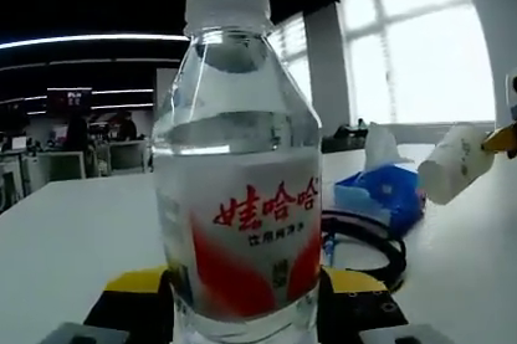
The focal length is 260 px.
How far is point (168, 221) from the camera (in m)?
0.085
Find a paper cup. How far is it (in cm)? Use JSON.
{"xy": [459, 159], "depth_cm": 20.2}
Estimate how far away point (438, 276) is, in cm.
15.7
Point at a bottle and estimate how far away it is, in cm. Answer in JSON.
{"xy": [235, 128], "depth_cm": 7.9}
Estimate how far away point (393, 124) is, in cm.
240.1
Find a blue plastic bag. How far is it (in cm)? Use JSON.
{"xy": [384, 194], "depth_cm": 28.5}
